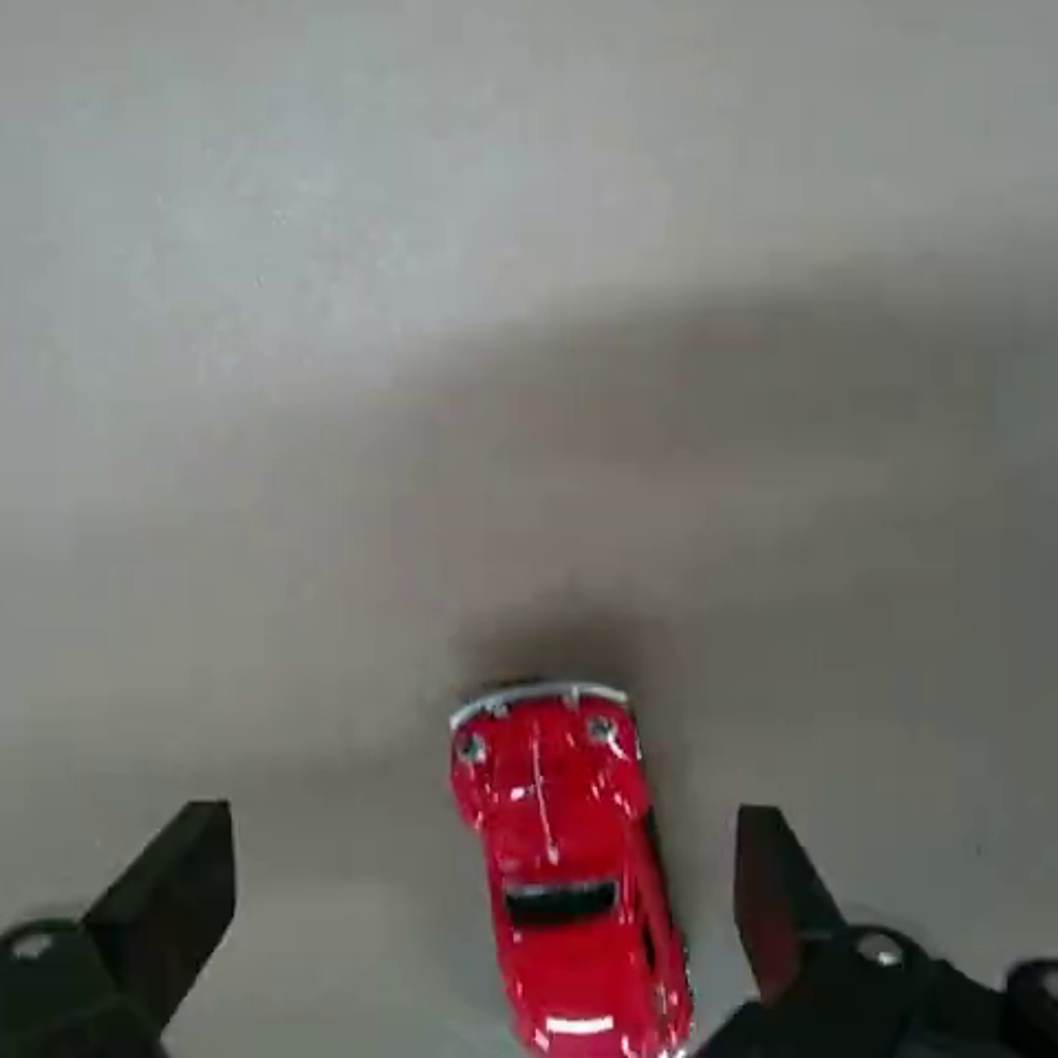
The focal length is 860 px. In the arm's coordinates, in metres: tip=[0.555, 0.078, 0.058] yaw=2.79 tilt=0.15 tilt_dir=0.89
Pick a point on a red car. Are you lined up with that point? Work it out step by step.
Red car: pixel (547, 772)
Where the gripper would land: (512, 706)
Gap right in the image: about 0.009 m
Gap up in the image: about -0.012 m
Image right, in the arm's axes = (cos(yaw), sin(yaw)) = (cos(2.79), sin(2.79)) = (-0.939, 0.344)
Image up, in the arm's axes = (-sin(yaw), cos(yaw)) = (-0.344, -0.939)
Move = gap right * image right + gap up * image up = 0.009 * (-0.939, 0.344) + (-0.012) * (-0.344, -0.939) = (-0.004, 0.014) m
Goal = tip + move = (0.555, 0.078) + (-0.004, 0.014) = (0.551, 0.092) m
Length of the move = sqrt((-0.004)^2 + 0.014^2) = 0.015 m
Lined up (within 0.02 m)? 0.015 < 0.02, so yes
